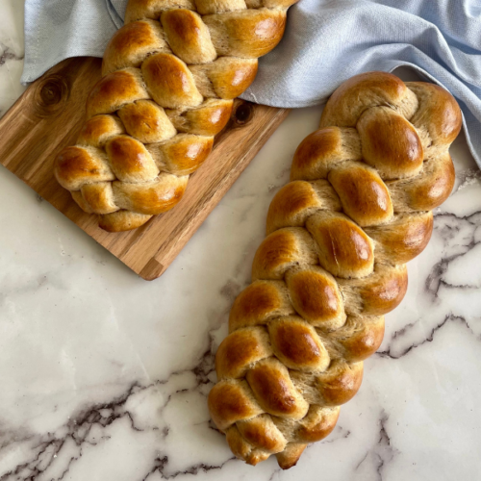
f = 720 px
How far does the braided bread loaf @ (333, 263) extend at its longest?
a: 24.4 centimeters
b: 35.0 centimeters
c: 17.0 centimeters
b
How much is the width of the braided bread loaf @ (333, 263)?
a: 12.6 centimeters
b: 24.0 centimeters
a
